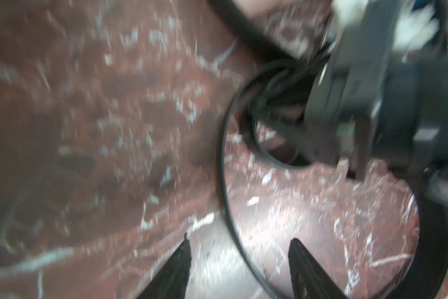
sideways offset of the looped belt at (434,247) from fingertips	Right by 0.30 meters.
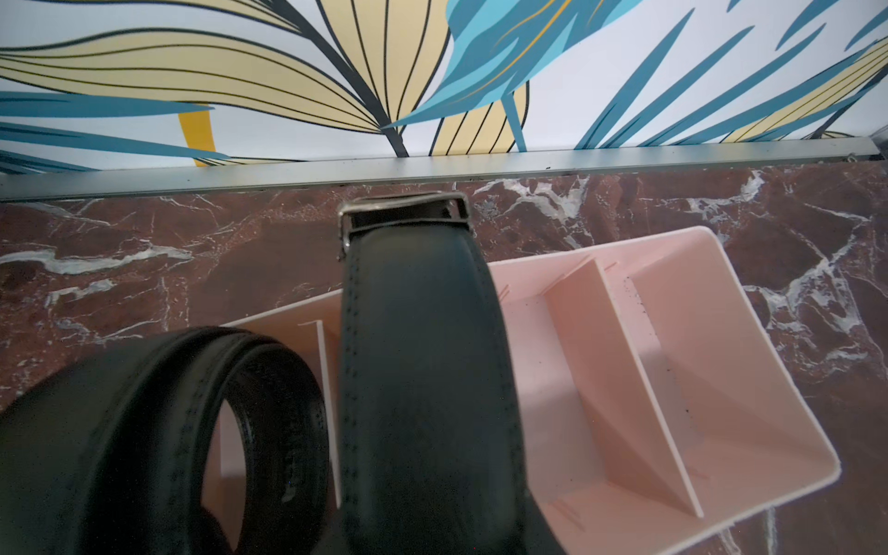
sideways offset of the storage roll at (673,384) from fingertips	Right by 0.16 meters.
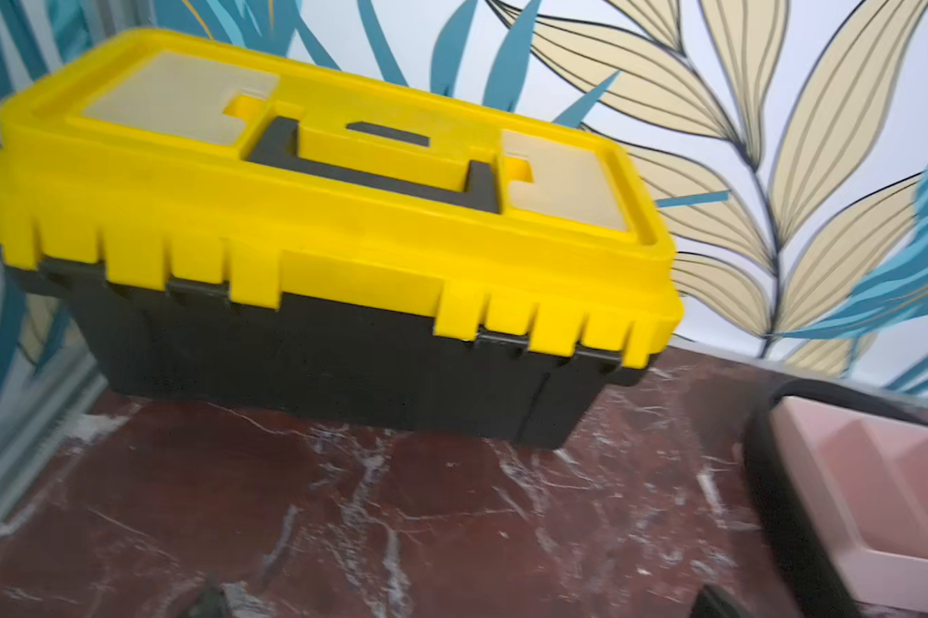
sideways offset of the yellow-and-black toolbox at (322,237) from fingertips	Left by 0.07 meters.
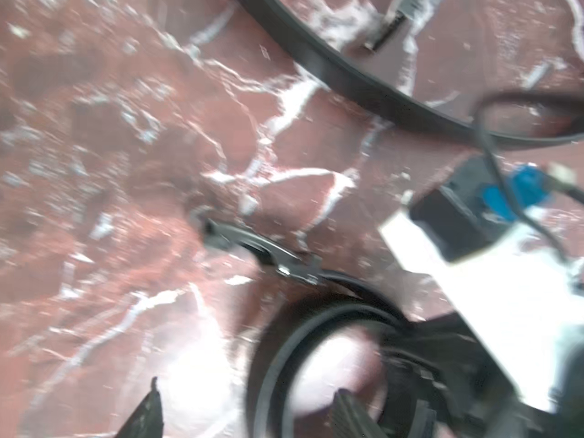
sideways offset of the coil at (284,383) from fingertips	Right by 0.02 meters.
